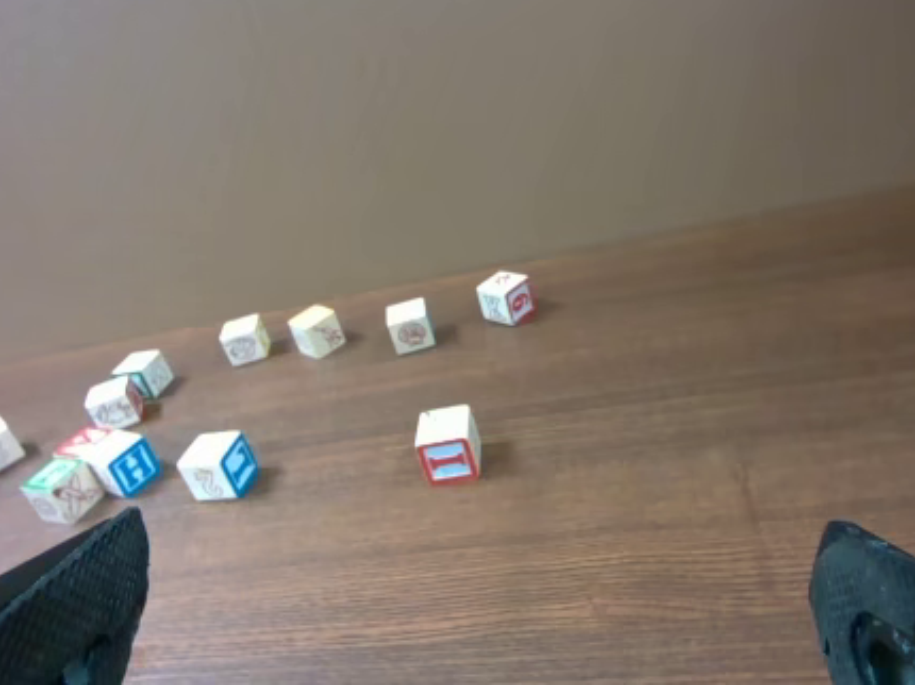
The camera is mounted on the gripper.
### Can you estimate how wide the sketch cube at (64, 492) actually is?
41 mm

